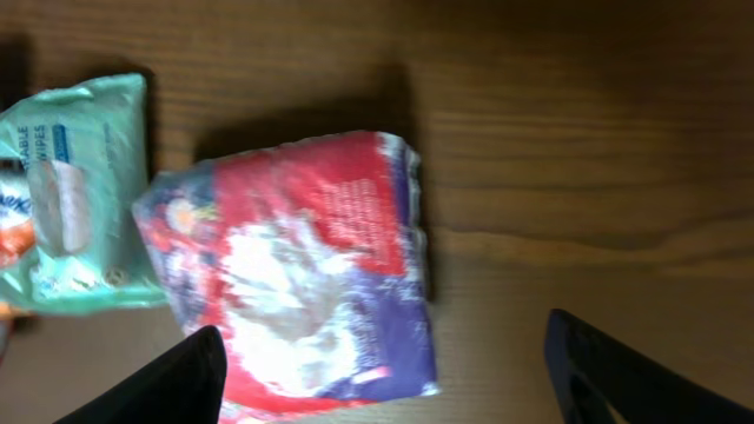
<question>How far is the teal pack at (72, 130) from my fingertips? Reply in plain English.</question>
<answer>Straight-line range from the fingertips to the teal pack: 6.8 inches.</answer>
